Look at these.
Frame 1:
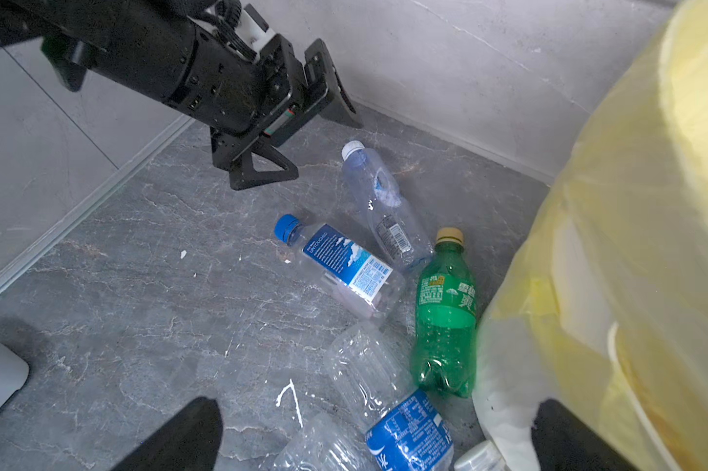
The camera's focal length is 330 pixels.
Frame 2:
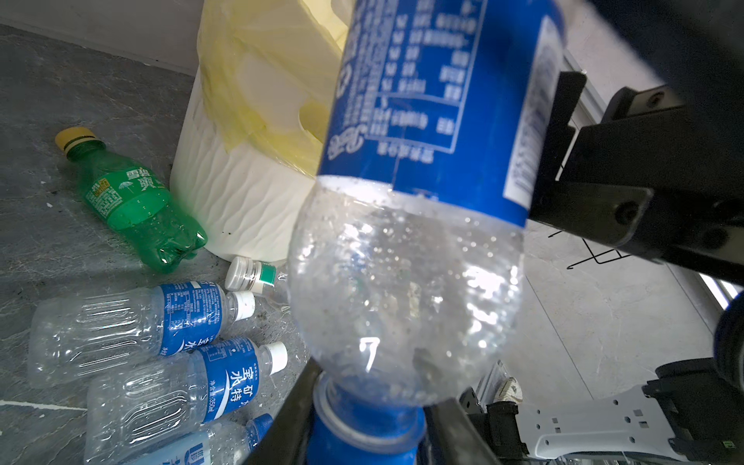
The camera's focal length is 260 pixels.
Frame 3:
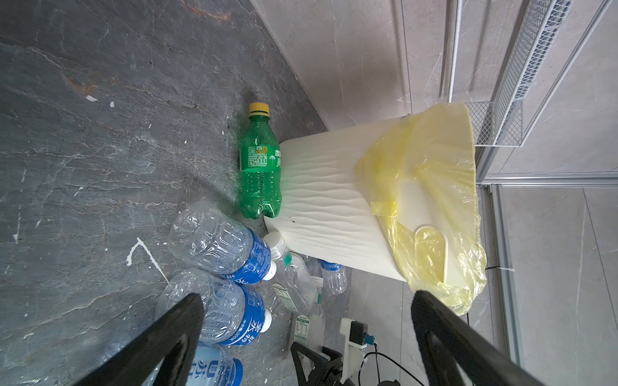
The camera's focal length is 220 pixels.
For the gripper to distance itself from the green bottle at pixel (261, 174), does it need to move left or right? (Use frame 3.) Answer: right
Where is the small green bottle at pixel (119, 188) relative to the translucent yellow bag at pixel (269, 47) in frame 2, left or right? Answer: left
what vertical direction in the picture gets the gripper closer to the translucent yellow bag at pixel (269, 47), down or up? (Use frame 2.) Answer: up
